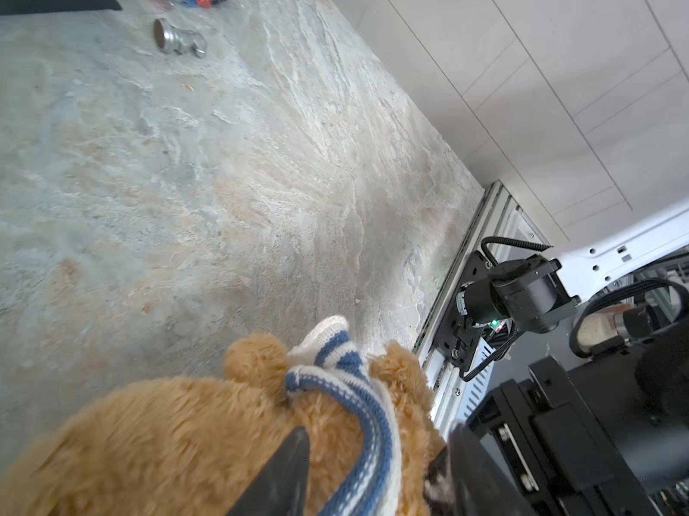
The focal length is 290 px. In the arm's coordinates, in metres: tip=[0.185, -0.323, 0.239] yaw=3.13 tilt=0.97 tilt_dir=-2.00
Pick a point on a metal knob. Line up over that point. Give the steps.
Metal knob: at (176, 40)
Going straight down, the gripper lands at: (315, 429)
Error right in the image ≈ -0.139 m
Error up in the image ≈ 0.360 m
Image right, in the arm's axes = (cos(yaw), sin(yaw)) = (cos(3.13), sin(3.13)) = (-1.000, 0.012)
Image up, in the arm's axes = (-sin(yaw), cos(yaw)) = (-0.012, -1.000)
Move = error right × image right + error up × image up = -0.139 × (-1.000, 0.012) + 0.360 × (-0.012, -1.000) = (0.135, -0.362) m
Target = tip + move = (0.185, -0.323) + (0.135, -0.362) = (0.320, -0.685) m
Length of the move = √(0.135² + (-0.362)²) = 0.386 m
Lined up already (within 0.02 m)? 0.386 ≥ 0.02, so no
